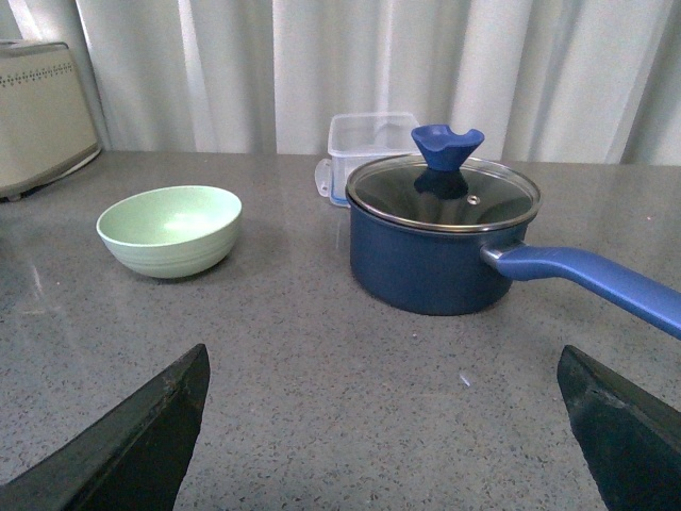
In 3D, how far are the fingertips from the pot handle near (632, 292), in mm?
209 mm.
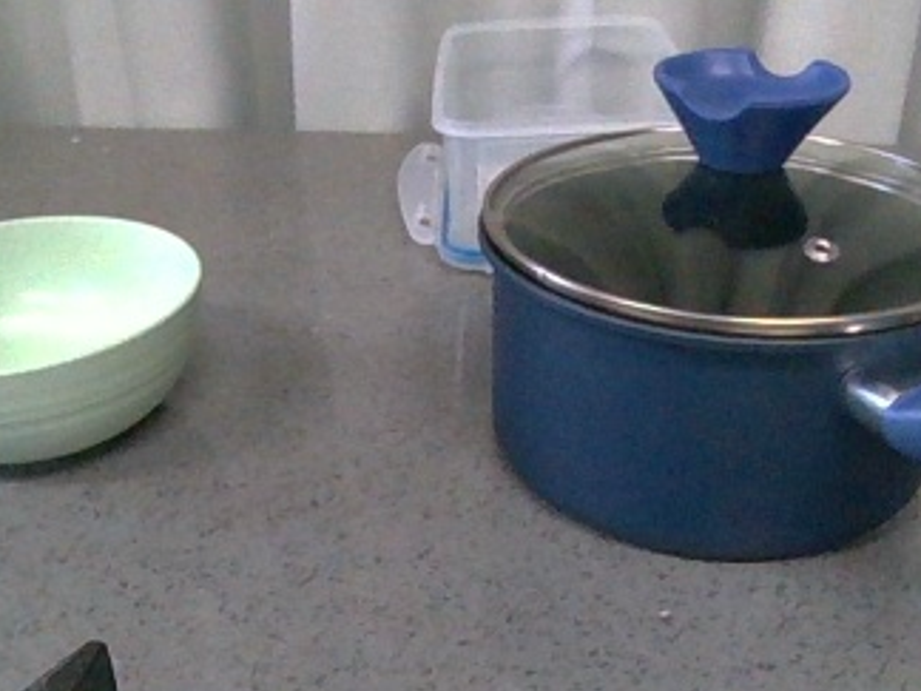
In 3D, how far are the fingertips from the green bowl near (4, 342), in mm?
429 mm.
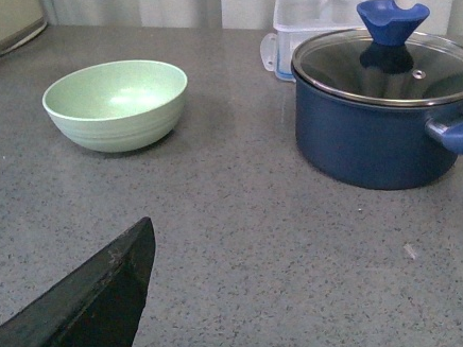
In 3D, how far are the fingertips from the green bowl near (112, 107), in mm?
425 mm.
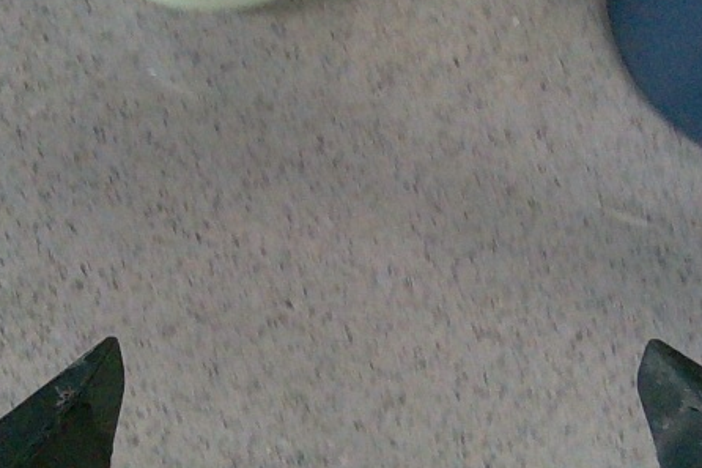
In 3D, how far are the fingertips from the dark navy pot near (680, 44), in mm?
208 mm.
